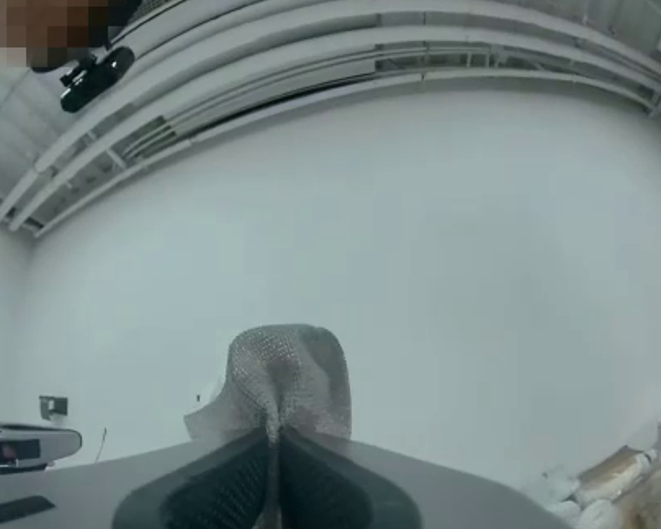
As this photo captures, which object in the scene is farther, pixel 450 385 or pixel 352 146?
pixel 352 146

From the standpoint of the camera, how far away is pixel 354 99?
55.28 inches

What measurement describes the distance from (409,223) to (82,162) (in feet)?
6.839

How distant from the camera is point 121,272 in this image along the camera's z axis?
3.606 ft

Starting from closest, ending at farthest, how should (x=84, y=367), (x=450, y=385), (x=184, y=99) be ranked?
(x=450, y=385) → (x=84, y=367) → (x=184, y=99)

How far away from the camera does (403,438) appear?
660mm

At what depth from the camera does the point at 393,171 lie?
111.0cm

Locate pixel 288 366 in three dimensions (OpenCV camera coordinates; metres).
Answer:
(-0.019, 0.050, 0.113)

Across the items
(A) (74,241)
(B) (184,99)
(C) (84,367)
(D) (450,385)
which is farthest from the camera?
(A) (74,241)

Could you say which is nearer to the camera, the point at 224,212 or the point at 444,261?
the point at 444,261

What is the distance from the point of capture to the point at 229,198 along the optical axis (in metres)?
1.182

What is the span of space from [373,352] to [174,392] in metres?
0.801

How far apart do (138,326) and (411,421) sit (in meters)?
1.228

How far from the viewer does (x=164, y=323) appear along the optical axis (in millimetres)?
925

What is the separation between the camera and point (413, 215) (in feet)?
3.272

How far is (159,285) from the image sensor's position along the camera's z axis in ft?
3.339

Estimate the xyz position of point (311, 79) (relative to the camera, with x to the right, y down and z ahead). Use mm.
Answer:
(-65, -1130, 1380)

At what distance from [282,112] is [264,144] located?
290mm

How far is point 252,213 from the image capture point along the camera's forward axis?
1.114 metres

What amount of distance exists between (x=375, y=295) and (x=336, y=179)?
56.8 cm

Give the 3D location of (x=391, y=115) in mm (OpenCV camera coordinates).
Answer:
(351, -798, 1290)

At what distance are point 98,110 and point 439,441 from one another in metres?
2.254

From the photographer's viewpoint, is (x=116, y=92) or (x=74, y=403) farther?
(x=116, y=92)
